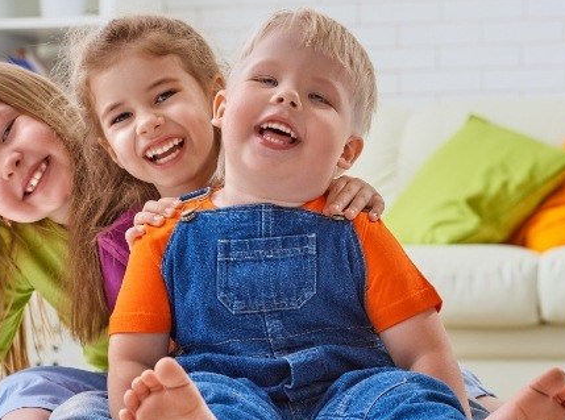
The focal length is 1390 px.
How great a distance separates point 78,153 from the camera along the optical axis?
228 centimetres

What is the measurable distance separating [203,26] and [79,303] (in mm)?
3579

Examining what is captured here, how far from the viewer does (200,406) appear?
1449 millimetres

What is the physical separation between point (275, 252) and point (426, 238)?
7.61ft

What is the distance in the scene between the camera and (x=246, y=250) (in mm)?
1824

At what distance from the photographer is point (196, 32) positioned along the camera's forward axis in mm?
2265

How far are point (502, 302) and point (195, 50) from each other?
1.71m

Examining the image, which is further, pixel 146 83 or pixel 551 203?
pixel 551 203

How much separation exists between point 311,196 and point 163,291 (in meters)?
0.23

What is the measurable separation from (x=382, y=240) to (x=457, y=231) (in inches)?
88.6

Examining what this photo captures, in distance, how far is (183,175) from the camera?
212 cm

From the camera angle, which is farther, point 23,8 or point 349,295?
point 23,8

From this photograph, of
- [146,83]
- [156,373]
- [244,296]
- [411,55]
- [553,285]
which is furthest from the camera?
[411,55]

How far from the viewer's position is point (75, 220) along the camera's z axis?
2.18 metres

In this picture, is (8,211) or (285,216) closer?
(285,216)

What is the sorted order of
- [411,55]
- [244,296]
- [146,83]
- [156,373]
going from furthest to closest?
1. [411,55]
2. [146,83]
3. [244,296]
4. [156,373]

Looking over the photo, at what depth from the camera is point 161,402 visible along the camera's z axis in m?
1.43

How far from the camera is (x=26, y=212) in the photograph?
2.23m

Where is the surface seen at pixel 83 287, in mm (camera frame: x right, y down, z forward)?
(-307, 120, 2150)

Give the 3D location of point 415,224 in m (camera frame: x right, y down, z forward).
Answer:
(0.40, 0.04, 4.17)

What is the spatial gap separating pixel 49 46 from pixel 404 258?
3.85m

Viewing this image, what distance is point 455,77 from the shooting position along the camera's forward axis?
5.38m

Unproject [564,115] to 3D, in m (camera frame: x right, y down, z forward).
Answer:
(0.92, -0.31, 4.51)
